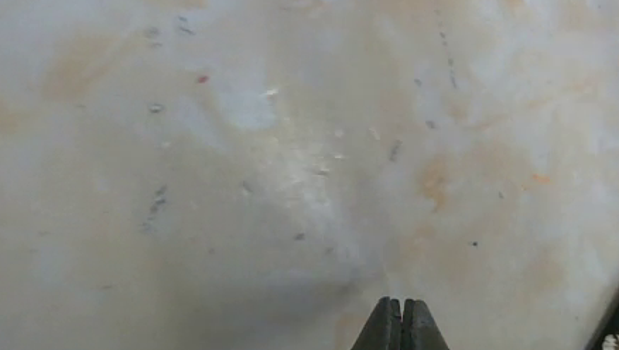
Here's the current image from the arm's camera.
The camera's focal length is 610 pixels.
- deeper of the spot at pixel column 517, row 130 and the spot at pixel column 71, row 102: the spot at pixel column 517, row 130
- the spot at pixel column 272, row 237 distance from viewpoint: 15 cm
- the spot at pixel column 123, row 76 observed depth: 14 cm
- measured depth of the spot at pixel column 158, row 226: 14 cm
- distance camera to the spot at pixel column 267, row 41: 15 cm
